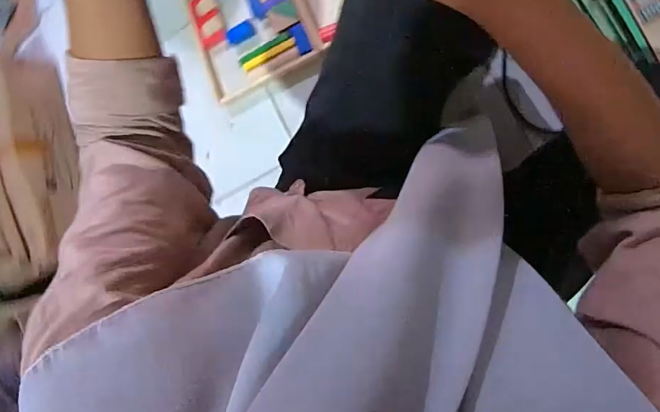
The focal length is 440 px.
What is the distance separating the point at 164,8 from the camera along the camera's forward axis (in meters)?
0.947

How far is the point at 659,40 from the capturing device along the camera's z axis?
398mm

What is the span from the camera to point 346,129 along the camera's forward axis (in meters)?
0.462

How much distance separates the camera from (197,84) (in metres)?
0.933

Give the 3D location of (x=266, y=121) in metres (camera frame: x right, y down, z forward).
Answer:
(-0.132, -0.173, 0.902)

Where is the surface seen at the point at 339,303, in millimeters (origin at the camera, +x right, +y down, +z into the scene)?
(4, 47, 210)

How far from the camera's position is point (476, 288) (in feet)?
0.719

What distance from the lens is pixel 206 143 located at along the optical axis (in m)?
0.944

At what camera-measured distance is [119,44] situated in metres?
0.263

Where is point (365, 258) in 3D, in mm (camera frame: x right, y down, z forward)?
(19, 29, 240)

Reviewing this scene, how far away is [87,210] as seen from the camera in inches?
9.78

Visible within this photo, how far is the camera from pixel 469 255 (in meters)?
0.242
